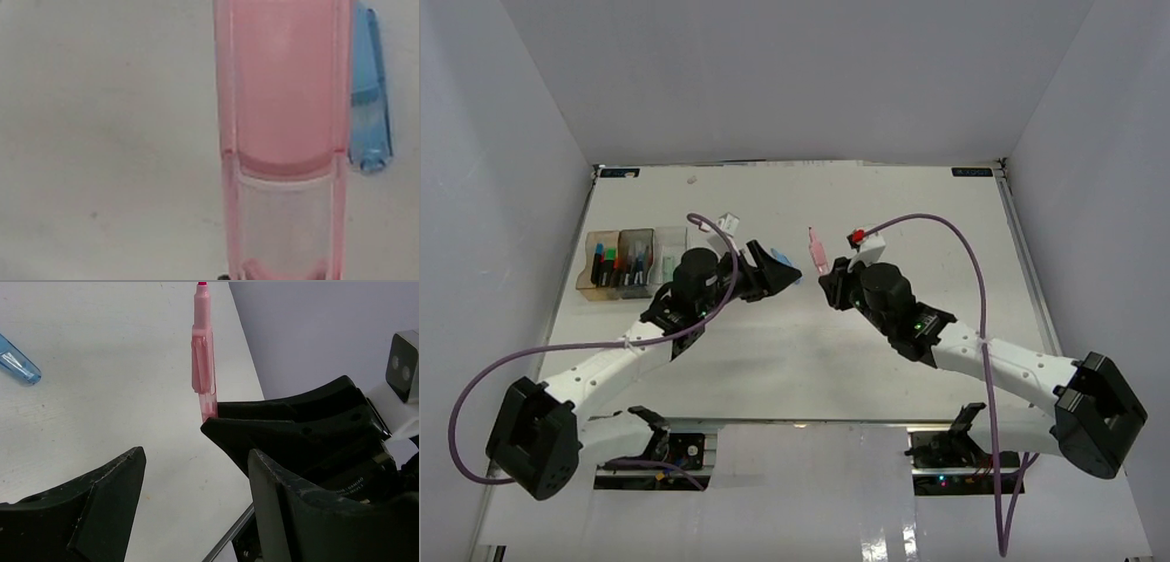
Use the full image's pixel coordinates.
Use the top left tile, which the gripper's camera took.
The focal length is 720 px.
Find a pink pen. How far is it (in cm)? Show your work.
Location: (282, 141)
Opposite edges: (216, 72), (350, 72)
Apparent size = 350 - 216 = 134 px
Actual size ≈ 2.6 cm
Distance from the camera = focal length · actual size / apparent size = 720 · 2.6 / 134 = 14.0 cm
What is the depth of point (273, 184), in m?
0.14
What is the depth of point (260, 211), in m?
0.14
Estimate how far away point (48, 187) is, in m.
0.38
